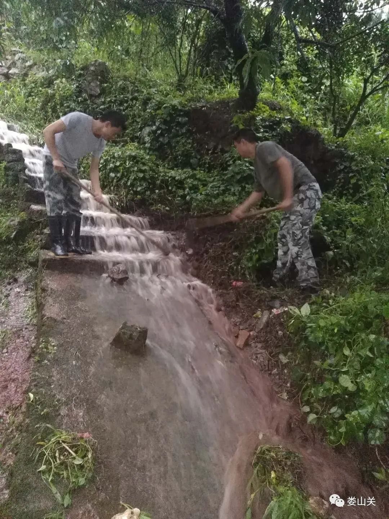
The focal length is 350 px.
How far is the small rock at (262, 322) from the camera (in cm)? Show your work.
Endpoints: (268, 310), (256, 332)
True size ≈ 30.2 cm
Size in the image = √((268 - 256)² + (332 - 310)²) = 25 px
Depth = focal length × true size / size in the image = 350 × 30.2 / 25 = 422.8 cm
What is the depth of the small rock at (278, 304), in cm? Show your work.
Endpoints: (267, 304), (286, 303)
True size ≈ 23.0 cm
Size in the image = √((286 - 267)² + (304 - 303)²) = 19 px
Depth = focal length × true size / size in the image = 350 × 23.0 / 19 = 423.7 cm
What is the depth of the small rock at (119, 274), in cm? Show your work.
Endpoints: (107, 274), (128, 274)
True size ≈ 27.6 cm
Size in the image = 128 - 107 = 21 px
Depth = focal length × true size / size in the image = 350 × 27.6 / 21 = 460.0 cm
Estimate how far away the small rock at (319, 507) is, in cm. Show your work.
Endpoints: (319, 497), (319, 516)
True size ≈ 13.4 cm
Size in the image = 516 - 497 = 19 px
Depth = focal length × true size / size in the image = 350 × 13.4 / 19 = 246.8 cm
